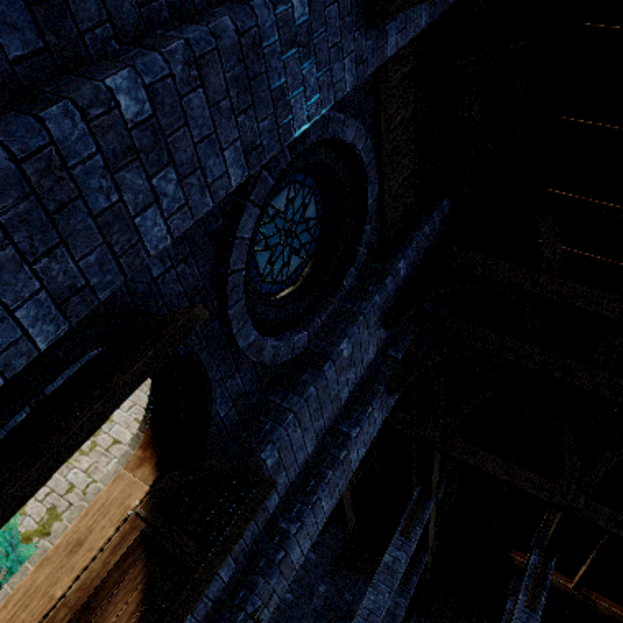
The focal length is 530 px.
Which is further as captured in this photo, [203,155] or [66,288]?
[203,155]

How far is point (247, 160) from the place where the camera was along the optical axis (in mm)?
3524

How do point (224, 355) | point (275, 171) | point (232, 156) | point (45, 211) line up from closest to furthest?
1. point (45, 211)
2. point (232, 156)
3. point (275, 171)
4. point (224, 355)

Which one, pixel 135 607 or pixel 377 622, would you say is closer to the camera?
pixel 135 607

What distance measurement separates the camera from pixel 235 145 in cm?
337

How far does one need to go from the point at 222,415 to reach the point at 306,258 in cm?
189

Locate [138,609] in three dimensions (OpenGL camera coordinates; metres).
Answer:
(-1.28, -2.21, -4.37)

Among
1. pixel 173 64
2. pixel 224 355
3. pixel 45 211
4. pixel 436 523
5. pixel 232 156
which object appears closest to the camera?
pixel 45 211

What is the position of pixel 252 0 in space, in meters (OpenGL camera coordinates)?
(-0.36, 1.92, -3.10)

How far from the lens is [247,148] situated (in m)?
3.48

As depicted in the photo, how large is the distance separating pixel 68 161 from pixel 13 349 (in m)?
0.92

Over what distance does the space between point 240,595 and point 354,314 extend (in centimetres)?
351

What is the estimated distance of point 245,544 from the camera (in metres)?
5.74

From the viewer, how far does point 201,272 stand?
13.7ft

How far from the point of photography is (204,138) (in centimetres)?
313

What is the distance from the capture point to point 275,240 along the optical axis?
5.27 meters

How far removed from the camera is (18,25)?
2351 mm

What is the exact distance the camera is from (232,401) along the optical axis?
5271 mm

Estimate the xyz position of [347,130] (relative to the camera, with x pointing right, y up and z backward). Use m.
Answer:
(0.36, 1.80, -5.01)

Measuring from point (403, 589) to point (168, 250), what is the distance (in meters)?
15.6

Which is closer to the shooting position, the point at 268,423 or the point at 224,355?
the point at 224,355

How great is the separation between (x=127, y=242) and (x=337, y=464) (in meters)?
5.33

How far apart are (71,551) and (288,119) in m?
3.76
